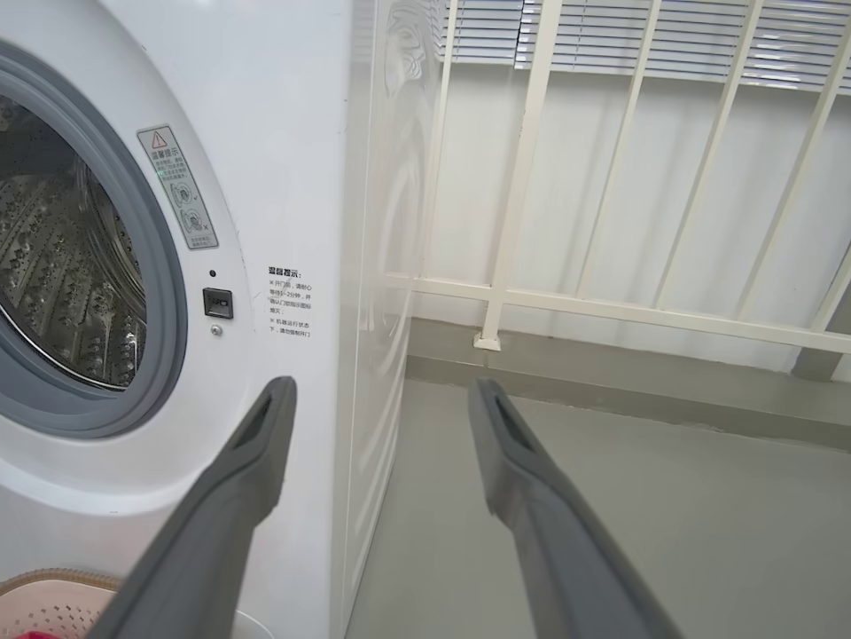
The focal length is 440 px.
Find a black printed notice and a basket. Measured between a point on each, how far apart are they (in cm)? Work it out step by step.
Black printed notice: pixel (158, 140), depth ≈ 28.2 cm
Basket: pixel (51, 600), depth ≈ 44.8 cm
Gap in the image plane ≈ 45.9 cm
Depth gap = 44.8 - 28.2 = 16.6 cm
Total distance = √(gap in the image plane² + depth gap²) = √(45.9² + 16.6²) = 48.8 cm
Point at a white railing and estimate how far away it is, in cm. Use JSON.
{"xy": [812, 338], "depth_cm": 101.1}
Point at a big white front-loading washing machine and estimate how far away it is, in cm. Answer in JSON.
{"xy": [205, 122], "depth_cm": 25.3}
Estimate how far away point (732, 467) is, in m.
0.865
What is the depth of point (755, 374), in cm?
110.4
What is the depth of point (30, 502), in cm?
44.0
